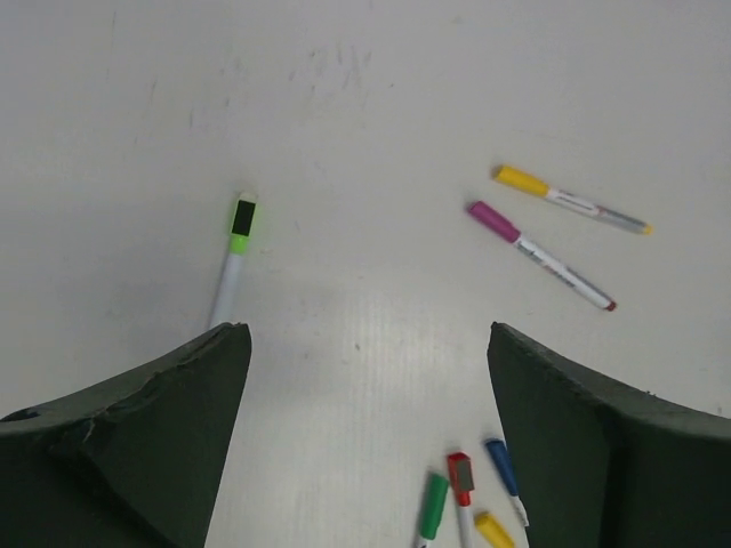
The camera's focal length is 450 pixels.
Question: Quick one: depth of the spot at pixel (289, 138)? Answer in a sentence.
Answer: I'd say 303mm.

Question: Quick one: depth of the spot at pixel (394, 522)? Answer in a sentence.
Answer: I'd say 305mm.

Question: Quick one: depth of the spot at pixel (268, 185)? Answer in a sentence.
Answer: I'd say 298mm.

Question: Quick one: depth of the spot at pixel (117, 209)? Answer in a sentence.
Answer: I'd say 276mm.

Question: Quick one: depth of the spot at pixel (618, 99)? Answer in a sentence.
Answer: I'd say 368mm.

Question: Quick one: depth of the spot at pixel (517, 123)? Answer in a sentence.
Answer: I'd say 344mm.

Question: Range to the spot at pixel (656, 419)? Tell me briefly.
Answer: 70mm, roughly.

